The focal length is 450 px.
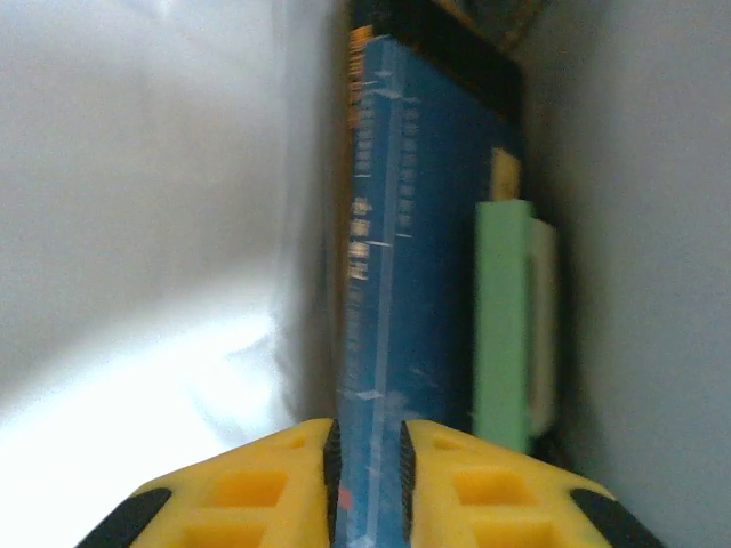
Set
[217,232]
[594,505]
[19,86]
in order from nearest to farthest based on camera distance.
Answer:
[594,505] → [19,86] → [217,232]

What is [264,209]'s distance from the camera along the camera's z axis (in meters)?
0.203

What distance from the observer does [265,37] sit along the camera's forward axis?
215mm

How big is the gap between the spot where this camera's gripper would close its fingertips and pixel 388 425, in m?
0.067

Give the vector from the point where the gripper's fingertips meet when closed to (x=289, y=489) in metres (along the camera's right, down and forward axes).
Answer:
(-0.012, -0.004, -0.029)

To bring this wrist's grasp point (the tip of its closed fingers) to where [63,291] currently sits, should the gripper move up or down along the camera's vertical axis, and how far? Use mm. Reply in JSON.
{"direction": "up", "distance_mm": 30}

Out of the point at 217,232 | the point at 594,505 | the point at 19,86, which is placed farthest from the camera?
the point at 217,232

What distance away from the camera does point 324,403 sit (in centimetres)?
21.5

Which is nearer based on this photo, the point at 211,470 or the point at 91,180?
the point at 211,470

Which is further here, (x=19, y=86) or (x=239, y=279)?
(x=239, y=279)

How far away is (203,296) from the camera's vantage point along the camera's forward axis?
0.175m

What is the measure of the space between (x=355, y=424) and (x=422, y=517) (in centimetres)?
9.0

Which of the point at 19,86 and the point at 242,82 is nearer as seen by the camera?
the point at 19,86

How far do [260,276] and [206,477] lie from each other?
13.4cm

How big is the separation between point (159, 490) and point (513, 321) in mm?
139

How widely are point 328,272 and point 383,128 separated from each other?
0.277 ft

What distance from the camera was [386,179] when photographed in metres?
0.163

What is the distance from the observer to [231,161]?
19.3cm

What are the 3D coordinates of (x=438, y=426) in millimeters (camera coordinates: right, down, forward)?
(14, 28, 86)

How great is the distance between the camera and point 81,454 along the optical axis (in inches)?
5.41

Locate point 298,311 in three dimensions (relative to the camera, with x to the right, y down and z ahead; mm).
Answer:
(-30, 16, 210)

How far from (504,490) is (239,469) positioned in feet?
0.137

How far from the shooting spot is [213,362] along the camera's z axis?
17.5cm

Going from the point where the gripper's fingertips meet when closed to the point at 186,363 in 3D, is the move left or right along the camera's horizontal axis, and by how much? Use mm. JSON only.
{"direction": "left", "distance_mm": 67}

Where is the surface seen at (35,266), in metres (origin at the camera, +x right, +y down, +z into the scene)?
(-0.098, -0.003, 0.134)

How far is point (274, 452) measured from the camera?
0.074 meters

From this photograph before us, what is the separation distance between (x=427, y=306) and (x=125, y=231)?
0.114 m
